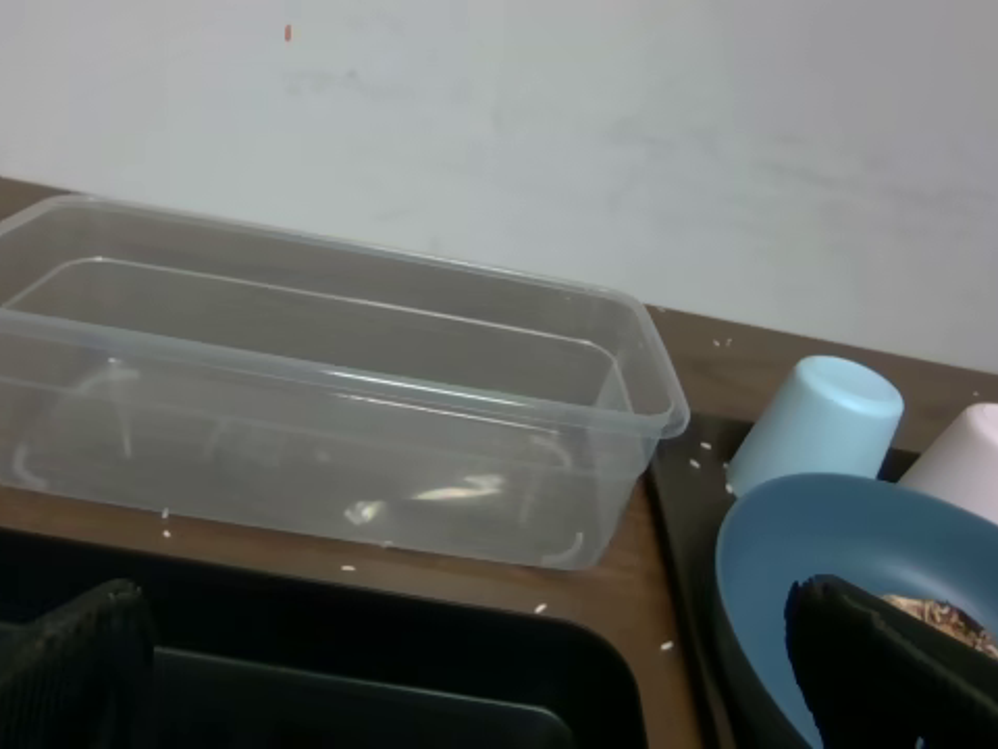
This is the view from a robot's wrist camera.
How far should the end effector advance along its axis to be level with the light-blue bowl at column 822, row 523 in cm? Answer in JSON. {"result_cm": 20.1}
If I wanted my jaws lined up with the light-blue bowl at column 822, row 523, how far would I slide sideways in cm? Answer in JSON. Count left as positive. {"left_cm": -17.6}
